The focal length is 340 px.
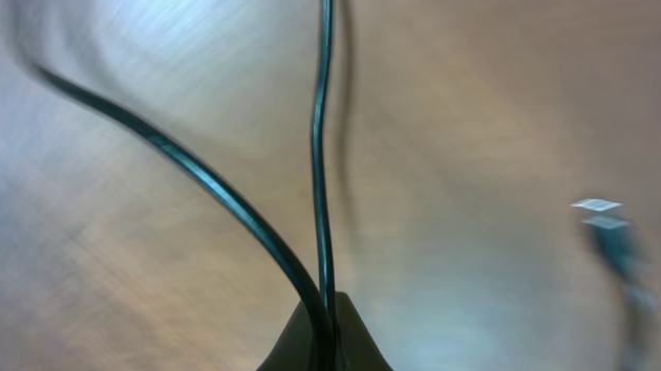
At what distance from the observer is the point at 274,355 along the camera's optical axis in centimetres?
6.1

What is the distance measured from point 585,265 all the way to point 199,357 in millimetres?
143

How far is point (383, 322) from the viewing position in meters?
0.12

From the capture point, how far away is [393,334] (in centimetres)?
12.4

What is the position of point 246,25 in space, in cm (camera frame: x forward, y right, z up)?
(10.3, -2.6, 4.9)

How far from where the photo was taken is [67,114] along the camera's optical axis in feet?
0.34

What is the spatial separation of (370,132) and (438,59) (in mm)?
31

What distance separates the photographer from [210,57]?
0.10 m

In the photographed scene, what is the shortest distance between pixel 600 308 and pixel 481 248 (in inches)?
2.09

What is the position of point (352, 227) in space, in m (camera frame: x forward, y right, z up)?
(0.116, 0.007, -0.014)

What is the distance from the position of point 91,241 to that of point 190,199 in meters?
0.04

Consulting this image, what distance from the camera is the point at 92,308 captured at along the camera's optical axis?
0.383 feet

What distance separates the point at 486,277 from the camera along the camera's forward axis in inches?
4.78

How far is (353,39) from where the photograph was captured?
0.11 metres

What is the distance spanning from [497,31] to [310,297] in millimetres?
99

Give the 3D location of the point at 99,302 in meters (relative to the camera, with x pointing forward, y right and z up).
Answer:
(0.116, -0.080, -0.041)

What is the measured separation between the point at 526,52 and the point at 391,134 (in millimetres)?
50

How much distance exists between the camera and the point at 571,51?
109 mm
